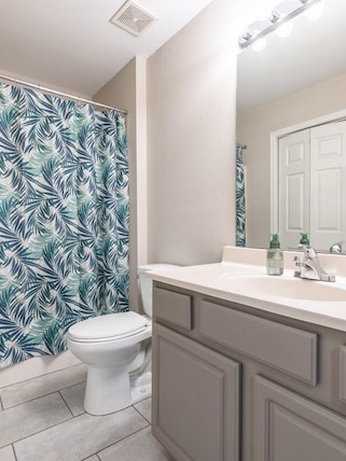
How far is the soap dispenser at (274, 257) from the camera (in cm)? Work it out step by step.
Opposite edges: (275, 233), (275, 275)
Real size ≈ 18.2 cm
Size in the image = 275 - 233 = 42 px
Focal length ≈ 270 px
Depth = focal length * real size / size in the image = 270 * 18.2 / 42 = 117.0 cm
